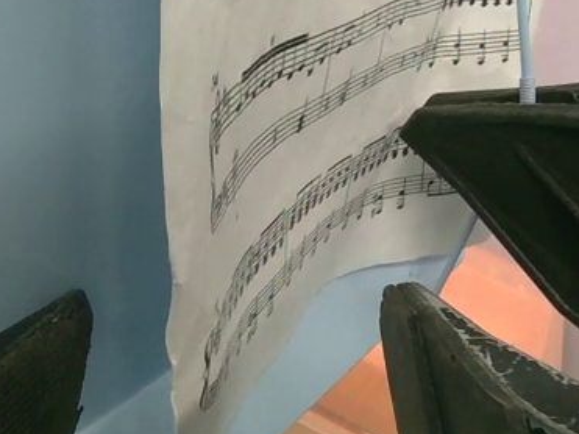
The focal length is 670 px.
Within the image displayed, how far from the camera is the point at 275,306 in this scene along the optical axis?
0.669 ft

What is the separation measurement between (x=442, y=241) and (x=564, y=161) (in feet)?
0.28

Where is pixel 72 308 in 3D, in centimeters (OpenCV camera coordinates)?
(-4.4, 1.8, 13.5)

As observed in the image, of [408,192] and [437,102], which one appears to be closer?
[437,102]

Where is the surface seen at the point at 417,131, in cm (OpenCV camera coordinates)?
(4.0, -2.7, 20.9)

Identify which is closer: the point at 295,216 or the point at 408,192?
the point at 295,216

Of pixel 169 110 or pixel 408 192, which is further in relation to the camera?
pixel 408 192

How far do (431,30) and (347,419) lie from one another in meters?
0.45

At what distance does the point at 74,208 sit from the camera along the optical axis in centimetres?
13.0

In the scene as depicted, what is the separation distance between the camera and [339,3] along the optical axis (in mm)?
162

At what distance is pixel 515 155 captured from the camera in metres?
0.20

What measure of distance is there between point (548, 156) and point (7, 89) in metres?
0.15

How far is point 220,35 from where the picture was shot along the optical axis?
0.399 feet

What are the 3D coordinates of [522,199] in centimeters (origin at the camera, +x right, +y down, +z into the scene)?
(6.9, -0.6, 20.0)

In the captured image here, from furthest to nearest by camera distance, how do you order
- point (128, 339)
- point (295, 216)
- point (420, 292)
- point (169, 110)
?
1. point (295, 216)
2. point (128, 339)
3. point (420, 292)
4. point (169, 110)

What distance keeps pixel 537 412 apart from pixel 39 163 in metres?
0.09

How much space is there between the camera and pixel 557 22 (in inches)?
22.92

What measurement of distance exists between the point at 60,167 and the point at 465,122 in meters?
0.12

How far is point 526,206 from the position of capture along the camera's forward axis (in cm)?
20.1

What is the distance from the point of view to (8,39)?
0.10 m

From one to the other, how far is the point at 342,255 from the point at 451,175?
5.2cm

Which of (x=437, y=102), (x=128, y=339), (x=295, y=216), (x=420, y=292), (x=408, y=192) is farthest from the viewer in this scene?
(x=408, y=192)

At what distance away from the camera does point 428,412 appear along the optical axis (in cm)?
12.4
